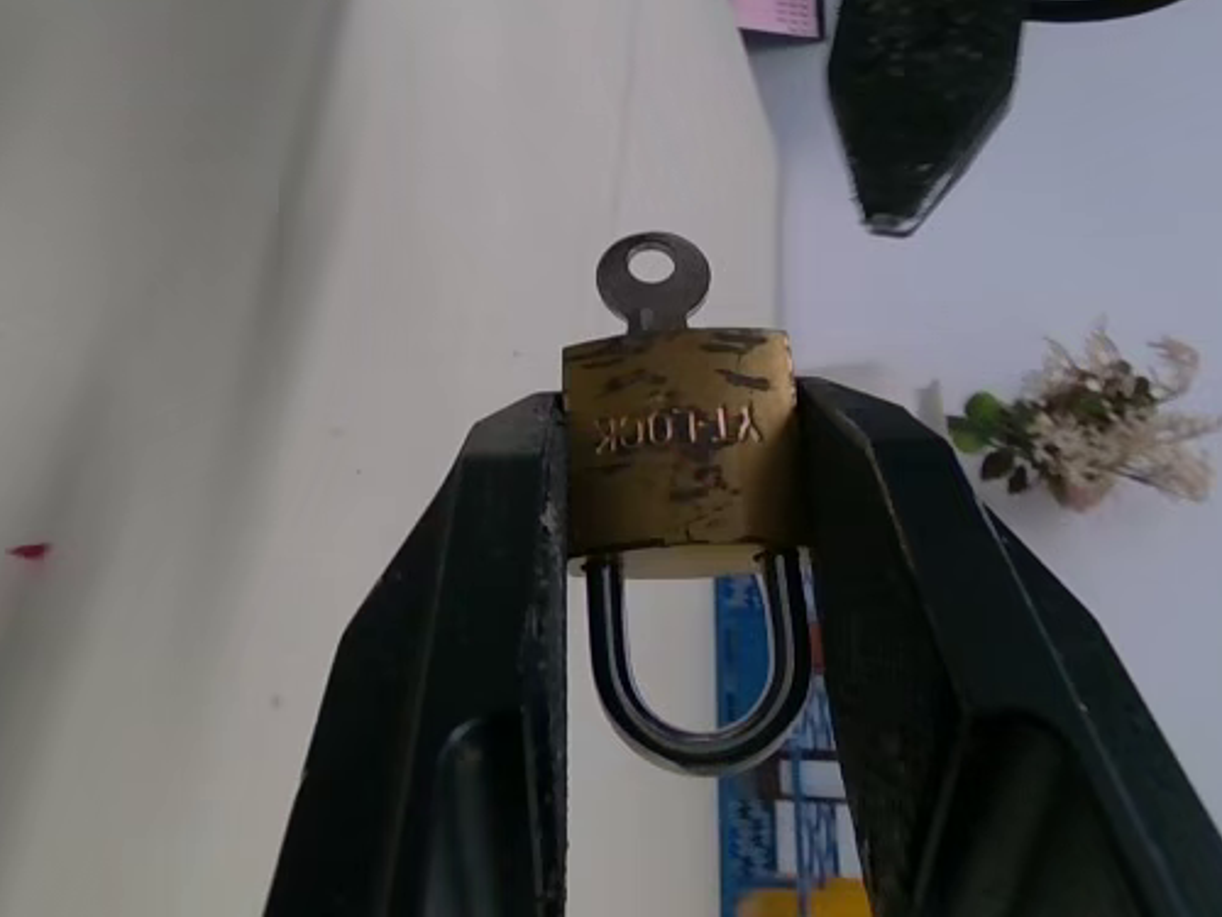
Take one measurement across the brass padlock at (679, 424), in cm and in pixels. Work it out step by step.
Real size ~ 6.1 cm
Endpoints: (669, 237), (698, 771)
Apparent size = sqrt((698 - 669)**2 + (771 - 237)**2) = 535 px
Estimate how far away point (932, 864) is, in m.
0.064
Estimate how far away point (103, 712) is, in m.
0.164
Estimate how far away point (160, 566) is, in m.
0.180
